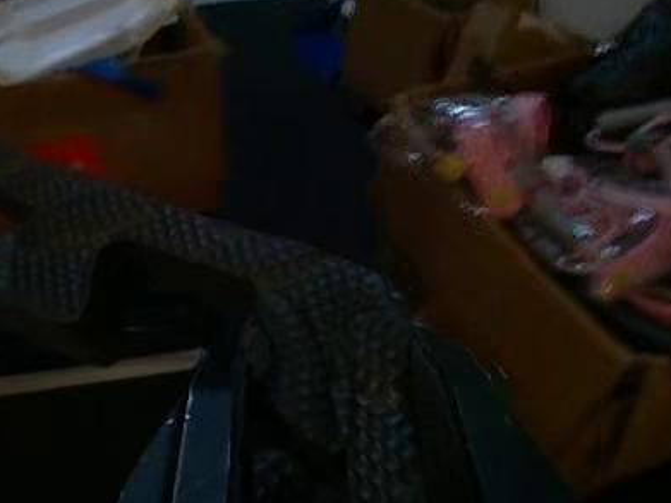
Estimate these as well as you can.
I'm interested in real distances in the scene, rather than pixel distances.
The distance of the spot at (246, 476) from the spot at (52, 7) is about 68.1 cm.
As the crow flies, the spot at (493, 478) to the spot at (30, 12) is 68.8 cm.
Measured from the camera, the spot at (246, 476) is 7.7 cm away.
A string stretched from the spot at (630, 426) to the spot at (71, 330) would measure 72.1 cm.
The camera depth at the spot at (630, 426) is 72.6 cm.
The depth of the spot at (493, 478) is 7.6 cm.
